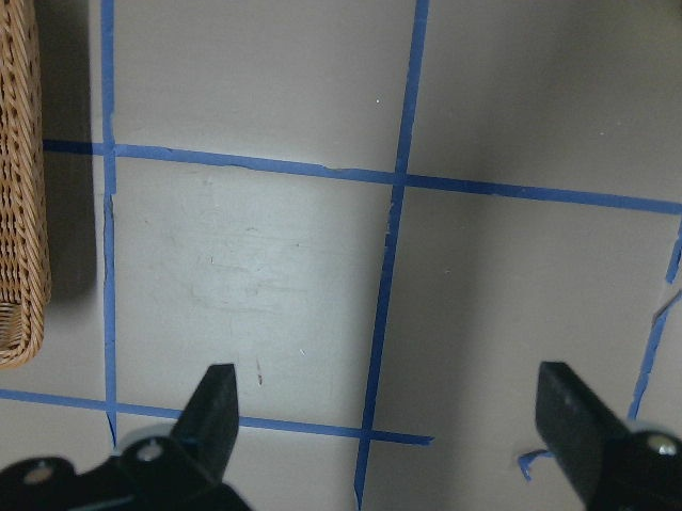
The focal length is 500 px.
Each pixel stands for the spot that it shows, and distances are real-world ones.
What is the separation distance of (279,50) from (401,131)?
11.4 cm

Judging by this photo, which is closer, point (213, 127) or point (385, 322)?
point (213, 127)

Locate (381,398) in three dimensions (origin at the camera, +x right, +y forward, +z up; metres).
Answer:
(0.037, 0.456, -0.131)

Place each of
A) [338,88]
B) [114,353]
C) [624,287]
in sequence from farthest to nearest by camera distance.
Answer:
[114,353] > [624,287] > [338,88]

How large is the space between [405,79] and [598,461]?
0.34 metres

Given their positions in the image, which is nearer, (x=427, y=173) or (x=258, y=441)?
(x=427, y=173)

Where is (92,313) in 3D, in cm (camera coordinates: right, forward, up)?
(-22.0, 44.6, -5.1)

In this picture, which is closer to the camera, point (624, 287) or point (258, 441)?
point (624, 287)

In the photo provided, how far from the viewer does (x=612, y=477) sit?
82 millimetres

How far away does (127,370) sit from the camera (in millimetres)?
459

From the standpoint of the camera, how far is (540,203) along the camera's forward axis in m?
0.41

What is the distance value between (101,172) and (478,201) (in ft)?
1.02

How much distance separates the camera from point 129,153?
411 mm

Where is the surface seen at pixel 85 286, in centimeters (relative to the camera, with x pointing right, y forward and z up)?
(-22.3, 44.0, -2.7)

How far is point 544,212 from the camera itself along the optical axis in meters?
0.41

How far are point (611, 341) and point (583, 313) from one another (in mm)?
38

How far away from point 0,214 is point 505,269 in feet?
1.31

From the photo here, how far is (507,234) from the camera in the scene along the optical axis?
41.4cm

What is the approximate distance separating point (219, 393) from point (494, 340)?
35.5 centimetres

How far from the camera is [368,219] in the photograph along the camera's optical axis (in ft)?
1.36

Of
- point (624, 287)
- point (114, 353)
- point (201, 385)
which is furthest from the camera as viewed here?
point (114, 353)

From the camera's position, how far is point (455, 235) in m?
0.42

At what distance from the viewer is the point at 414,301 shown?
432mm
